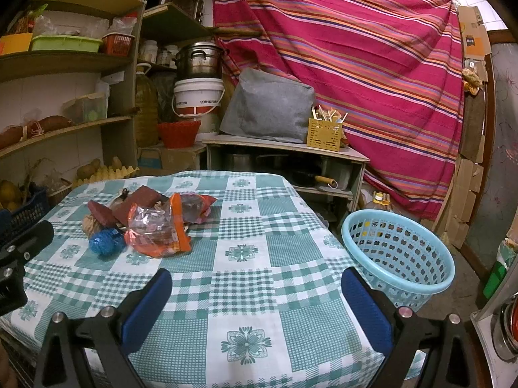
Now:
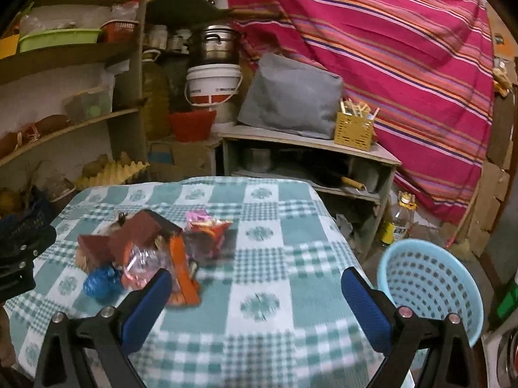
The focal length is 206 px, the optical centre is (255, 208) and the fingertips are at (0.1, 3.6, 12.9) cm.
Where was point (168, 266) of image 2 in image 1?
[167, 218]
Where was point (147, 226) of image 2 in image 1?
[148, 196]
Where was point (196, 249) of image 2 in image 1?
[188, 215]
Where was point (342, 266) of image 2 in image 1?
[311, 227]
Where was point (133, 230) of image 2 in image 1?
[136, 199]
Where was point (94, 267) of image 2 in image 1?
[100, 228]
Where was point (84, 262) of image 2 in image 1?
[91, 225]
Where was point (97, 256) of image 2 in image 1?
[104, 217]
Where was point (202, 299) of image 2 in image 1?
[193, 249]
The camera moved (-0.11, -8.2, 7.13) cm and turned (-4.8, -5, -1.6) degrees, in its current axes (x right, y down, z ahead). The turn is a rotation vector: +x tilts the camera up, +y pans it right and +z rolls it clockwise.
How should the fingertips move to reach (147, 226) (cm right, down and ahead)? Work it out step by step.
Match in image 1: (148, 196)
Lens distortion: too large to triangulate
Depth ~ 26.7 cm
Right of the camera ~ -15.6 cm
Down from the camera ~ 2.6 cm
Offset = (right, down, depth) - fingertips = (-15.6, 2.6, 26.7) - (0.1, 3.6, 12.9) = (-15.7, -1.0, 13.8) cm
Between the fingers? no
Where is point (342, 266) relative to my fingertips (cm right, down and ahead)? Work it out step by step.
Match in image 1: (311, 227)
Lens distortion: too large to triangulate
Depth ~ 29.1 cm
Right of the camera ~ 13.5 cm
Down from the camera ~ 9.0 cm
Offset = (right, down, depth) - fingertips = (13.5, 9.0, 29.1) - (0.1, 3.6, 12.9) = (13.4, 5.4, 16.2) cm
Between the fingers? no
